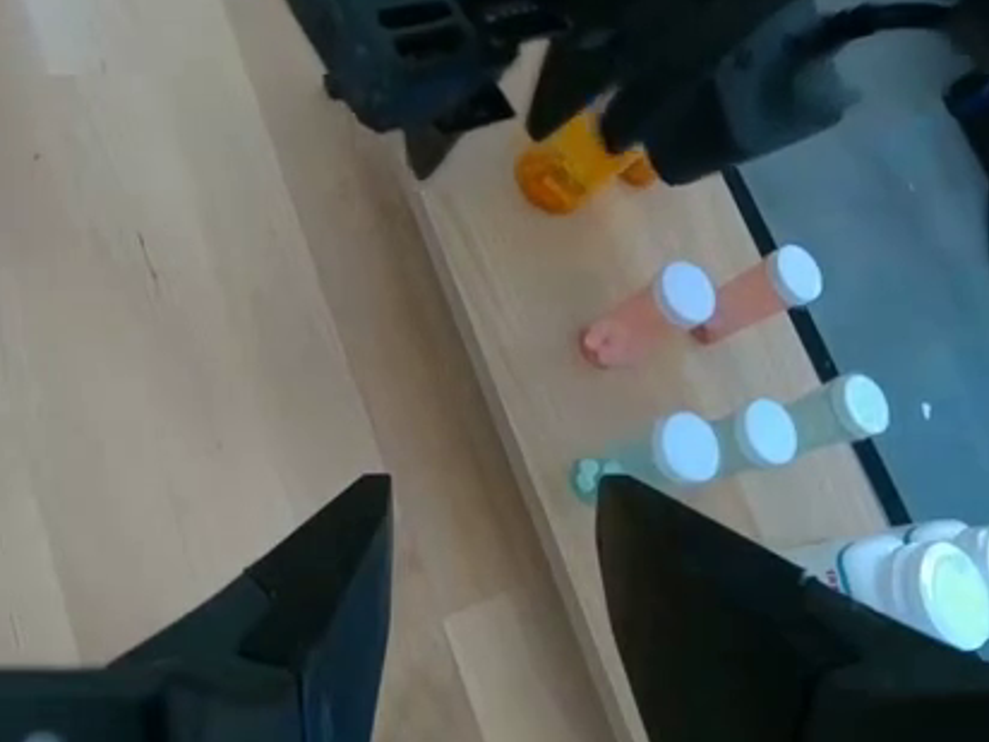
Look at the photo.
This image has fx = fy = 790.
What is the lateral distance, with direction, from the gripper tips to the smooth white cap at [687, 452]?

Right by 90 millimeters

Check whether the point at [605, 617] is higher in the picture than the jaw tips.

No

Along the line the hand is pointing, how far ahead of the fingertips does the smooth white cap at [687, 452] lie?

~163 millimeters

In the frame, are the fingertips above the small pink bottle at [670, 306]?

No

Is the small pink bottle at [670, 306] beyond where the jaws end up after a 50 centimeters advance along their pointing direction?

No

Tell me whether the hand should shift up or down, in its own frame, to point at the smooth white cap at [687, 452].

Down

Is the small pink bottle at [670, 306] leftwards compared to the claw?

No

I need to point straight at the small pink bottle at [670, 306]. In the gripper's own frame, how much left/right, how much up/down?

Right by 92 millimeters; down by 21 millimeters

